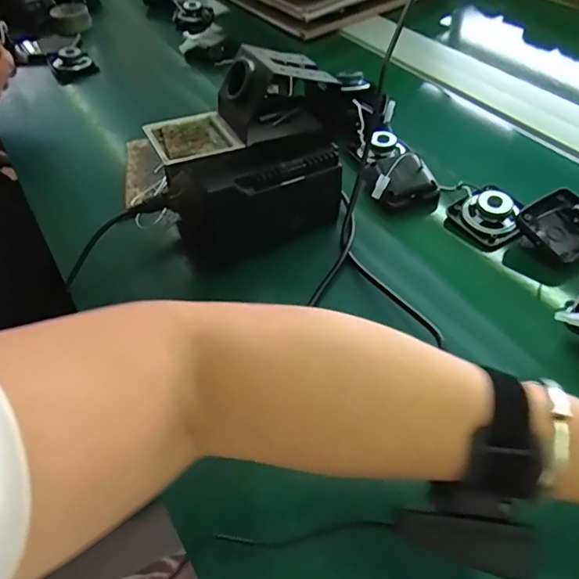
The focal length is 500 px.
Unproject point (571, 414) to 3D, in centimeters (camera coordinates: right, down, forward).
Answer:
(13.1, 5.8, 23.4)

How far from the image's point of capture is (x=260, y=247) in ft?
1.63

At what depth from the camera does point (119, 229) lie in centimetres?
50.2

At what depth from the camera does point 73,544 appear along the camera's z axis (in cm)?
20.8

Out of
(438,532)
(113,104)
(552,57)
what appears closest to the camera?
(438,532)

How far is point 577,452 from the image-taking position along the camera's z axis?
0.763ft

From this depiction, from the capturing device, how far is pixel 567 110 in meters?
0.67

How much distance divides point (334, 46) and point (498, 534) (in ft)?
2.66

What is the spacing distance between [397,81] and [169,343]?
0.54m

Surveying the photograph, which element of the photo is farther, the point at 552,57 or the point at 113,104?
the point at 113,104

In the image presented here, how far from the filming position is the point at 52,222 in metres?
0.85

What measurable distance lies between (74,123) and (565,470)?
75.1 cm

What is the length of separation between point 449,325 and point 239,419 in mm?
300

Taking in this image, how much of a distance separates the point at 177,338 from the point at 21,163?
2.183ft

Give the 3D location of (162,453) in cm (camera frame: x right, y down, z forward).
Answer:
(-5.6, 7.3, 22.4)

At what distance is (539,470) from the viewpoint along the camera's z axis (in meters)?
0.23

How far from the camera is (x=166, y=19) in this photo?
3.433ft

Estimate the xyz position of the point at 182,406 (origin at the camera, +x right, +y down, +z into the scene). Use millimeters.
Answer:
(-46, 51, 220)

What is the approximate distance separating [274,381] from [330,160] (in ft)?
0.96

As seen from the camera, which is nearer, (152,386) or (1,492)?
(1,492)

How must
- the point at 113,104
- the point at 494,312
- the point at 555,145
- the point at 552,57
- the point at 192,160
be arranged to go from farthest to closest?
the point at 113,104, the point at 552,57, the point at 555,145, the point at 494,312, the point at 192,160

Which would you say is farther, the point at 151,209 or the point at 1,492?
the point at 151,209

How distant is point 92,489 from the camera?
206mm
